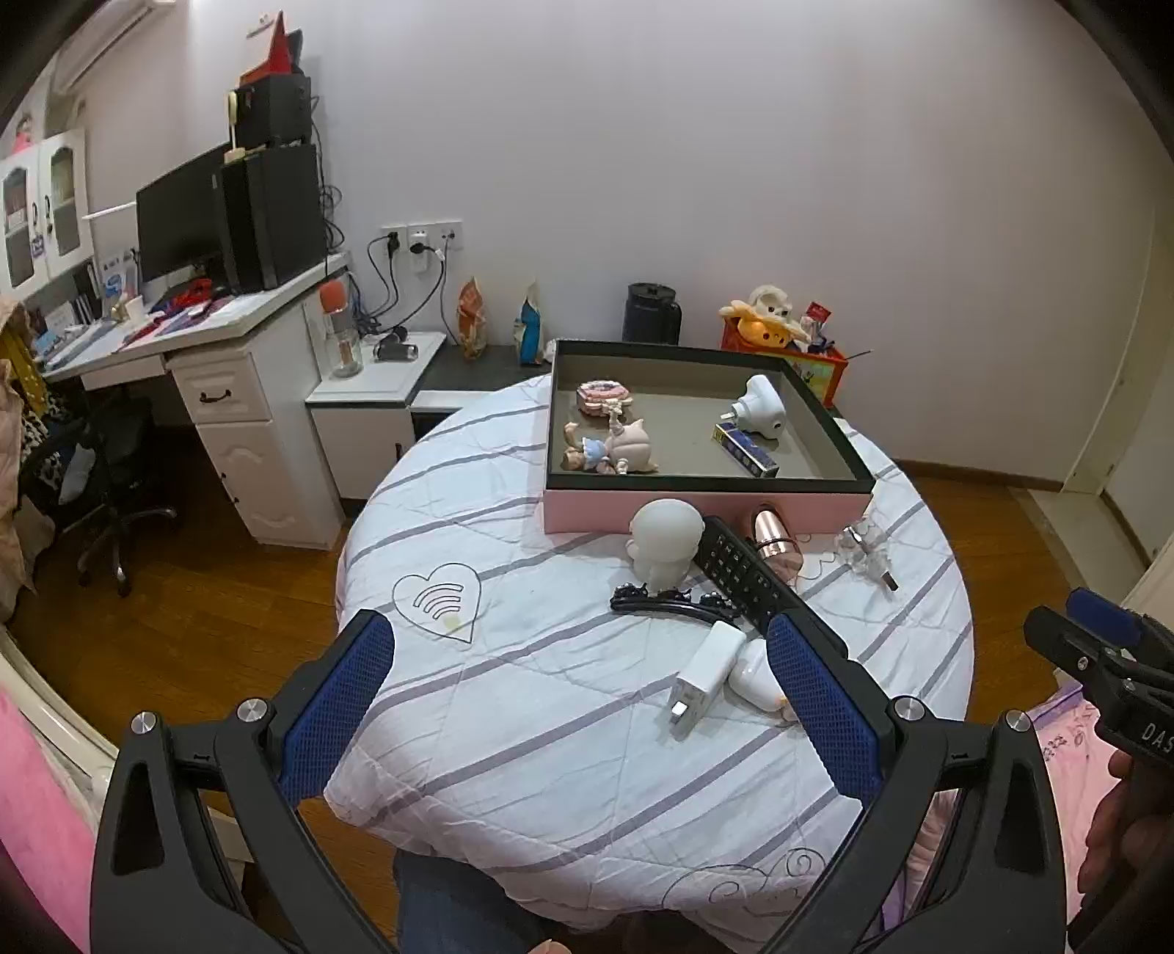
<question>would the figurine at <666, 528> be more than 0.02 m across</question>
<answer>yes</answer>
